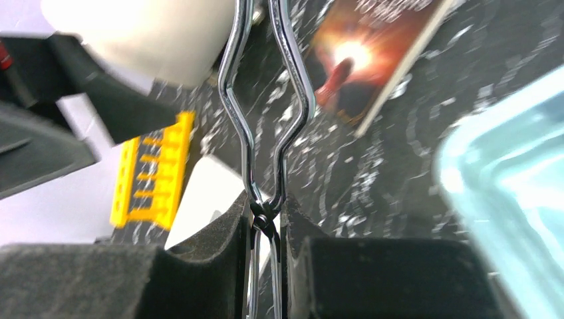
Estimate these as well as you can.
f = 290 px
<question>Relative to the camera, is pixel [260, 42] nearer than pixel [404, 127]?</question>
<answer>Nope</answer>
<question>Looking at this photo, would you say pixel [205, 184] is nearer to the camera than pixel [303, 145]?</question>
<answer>Nope</answer>
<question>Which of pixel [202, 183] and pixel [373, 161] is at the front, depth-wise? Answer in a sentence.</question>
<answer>Between pixel [202, 183] and pixel [373, 161], the one closer to the camera is pixel [373, 161].</answer>
